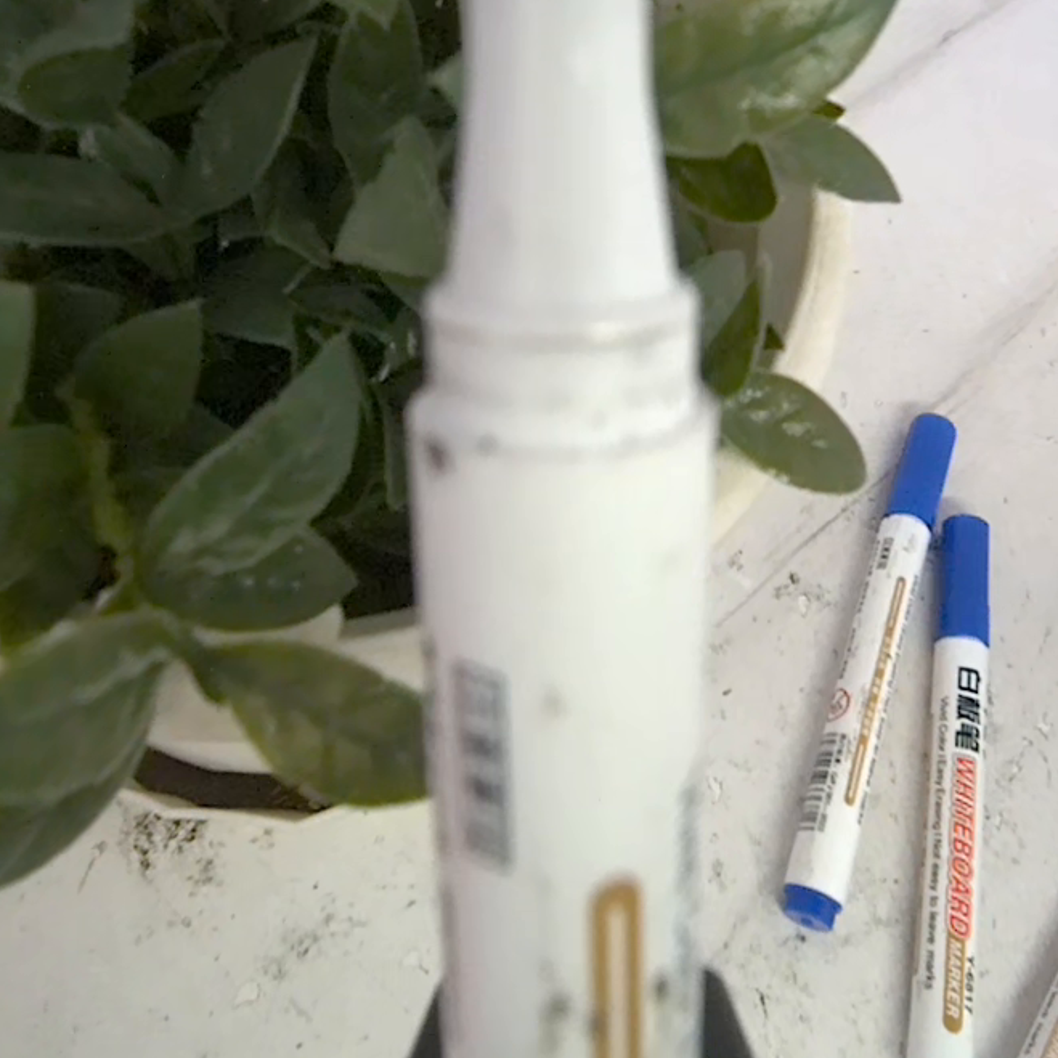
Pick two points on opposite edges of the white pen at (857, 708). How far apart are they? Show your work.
Actual span ≈ 13.6 cm
Opposite edges: (806, 926), (928, 414)
Apparent span = √((928 - 806)² + (926 - 414)²) = 526 px
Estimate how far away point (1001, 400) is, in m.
0.34
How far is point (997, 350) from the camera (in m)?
0.34
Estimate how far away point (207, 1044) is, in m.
0.22
